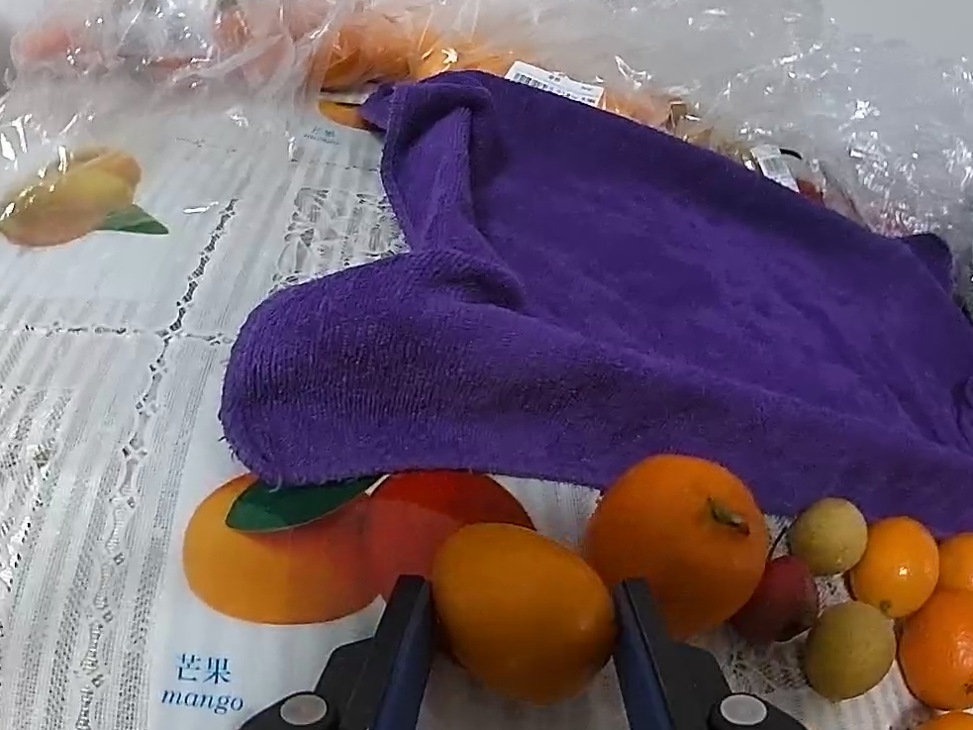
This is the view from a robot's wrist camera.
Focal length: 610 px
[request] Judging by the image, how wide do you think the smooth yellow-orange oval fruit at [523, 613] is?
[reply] 3.8 centimetres, roughly.
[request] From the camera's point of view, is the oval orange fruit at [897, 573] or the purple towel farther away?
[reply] The purple towel.
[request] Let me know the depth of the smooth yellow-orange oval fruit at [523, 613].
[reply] 10.5 centimetres, roughly.
